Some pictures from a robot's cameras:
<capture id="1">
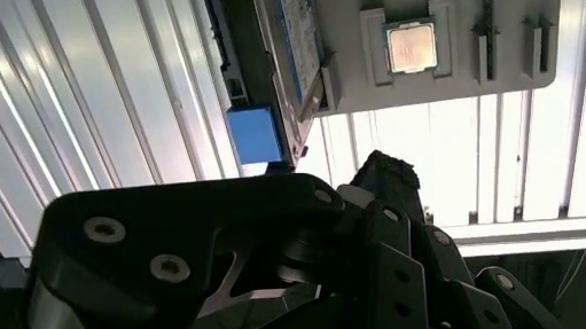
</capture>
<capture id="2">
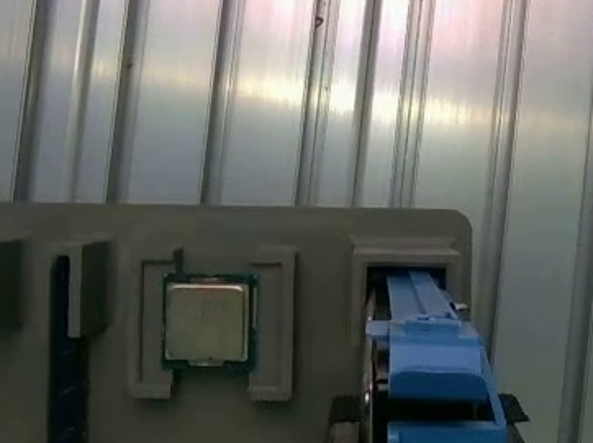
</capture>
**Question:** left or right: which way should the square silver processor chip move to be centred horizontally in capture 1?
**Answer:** left

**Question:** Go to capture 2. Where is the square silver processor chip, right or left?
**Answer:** left

